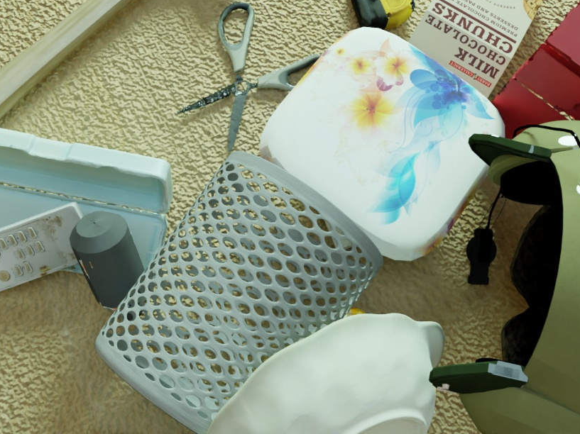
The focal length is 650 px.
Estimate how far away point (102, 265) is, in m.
0.517
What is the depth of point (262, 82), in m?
0.649
